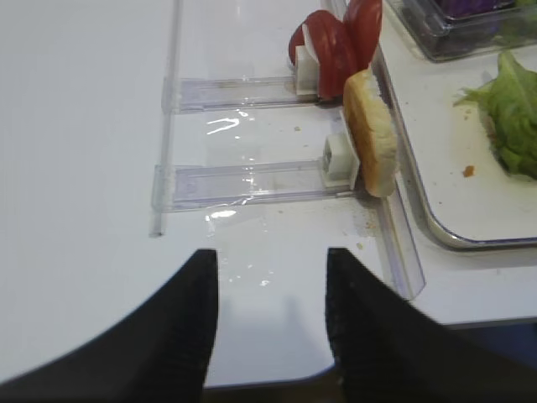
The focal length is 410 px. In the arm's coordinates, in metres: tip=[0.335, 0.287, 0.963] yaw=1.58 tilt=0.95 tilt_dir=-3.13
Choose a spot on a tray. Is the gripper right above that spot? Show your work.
Tray: at (487, 209)
Spot straight below the gripper: (269, 369)
Offset right in the image ~ 0.164 m
Offset up in the image ~ 0.108 m
Image right, in the arm's axes = (cos(yaw), sin(yaw)) = (cos(1.58), sin(1.58)) = (-0.009, 1.000)
Image up, in the arm's axes = (-sin(yaw), cos(yaw)) = (-1.000, -0.009)
Move = offset right * image right + offset up * image up = 0.164 * (-0.009, 1.000) + 0.108 * (-1.000, -0.009) = (-0.109, 0.163) m
Target = tip + move = (0.335, 0.287) + (-0.109, 0.163) = (0.226, 0.450) m
Distance to move = sqrt((-0.109)**2 + 0.163**2) = 0.196 m
Lined up (within 0.02 m)? 0.196 >= 0.02, so no
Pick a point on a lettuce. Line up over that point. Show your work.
Lettuce: at (508, 98)
Spot straight below the gripper: (269, 369)
Offset right in the image ~ 0.194 m
Offset up in the image ~ 0.195 m
Image right, in the arm's axes = (cos(yaw), sin(yaw)) = (cos(1.58), sin(1.58)) = (-0.009, 1.000)
Image up, in the arm's axes = (-sin(yaw), cos(yaw)) = (-1.000, -0.009)
Move = offset right * image right + offset up * image up = 0.194 * (-0.009, 1.000) + 0.195 * (-1.000, -0.009) = (-0.197, 0.192) m
Target = tip + move = (0.335, 0.287) + (-0.197, 0.192) = (0.138, 0.479) m
Distance to move = sqrt((-0.197)**2 + 0.192**2) = 0.275 m
Lined up before the move (within 0.02 m)? 0.275 >= 0.02, so no
